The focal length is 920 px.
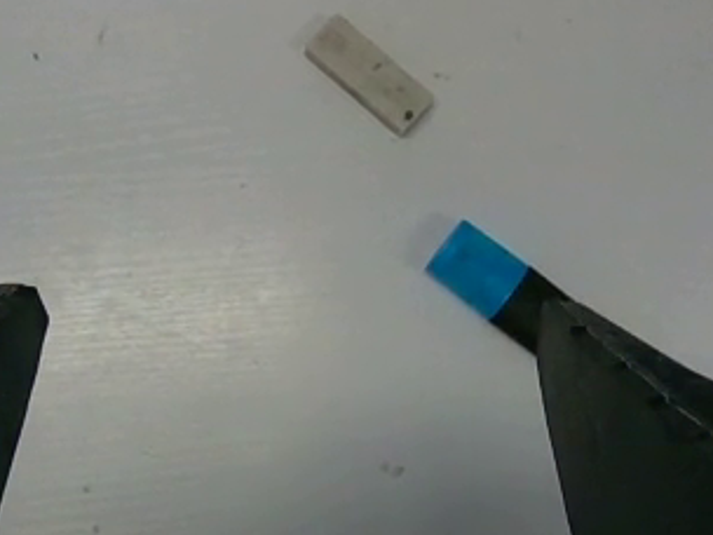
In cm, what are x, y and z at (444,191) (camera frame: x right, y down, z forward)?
(3.6, -3.1, 37.7)

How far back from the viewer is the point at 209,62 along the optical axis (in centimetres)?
37.7

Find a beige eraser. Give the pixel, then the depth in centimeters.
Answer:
[369, 76], 37.1 centimeters

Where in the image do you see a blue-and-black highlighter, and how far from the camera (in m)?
(474, 266), 0.360 m

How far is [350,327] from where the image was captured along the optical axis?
14.50 inches

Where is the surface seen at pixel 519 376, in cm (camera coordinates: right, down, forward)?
(6.4, 4.3, 37.0)

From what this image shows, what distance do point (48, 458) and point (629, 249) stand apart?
24.5cm

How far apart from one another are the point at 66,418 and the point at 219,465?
6.2 cm

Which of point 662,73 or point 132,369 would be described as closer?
point 132,369

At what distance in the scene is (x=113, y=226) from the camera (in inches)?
14.43

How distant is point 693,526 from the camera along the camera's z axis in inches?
3.51

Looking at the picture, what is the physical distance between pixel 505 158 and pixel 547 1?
0.237ft

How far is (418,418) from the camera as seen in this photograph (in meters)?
0.37

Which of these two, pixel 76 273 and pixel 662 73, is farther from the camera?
pixel 662 73

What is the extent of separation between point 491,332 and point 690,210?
98 millimetres

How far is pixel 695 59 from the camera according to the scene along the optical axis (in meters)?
0.39

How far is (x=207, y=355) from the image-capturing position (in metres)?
0.36

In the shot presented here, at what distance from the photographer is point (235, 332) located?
365 mm
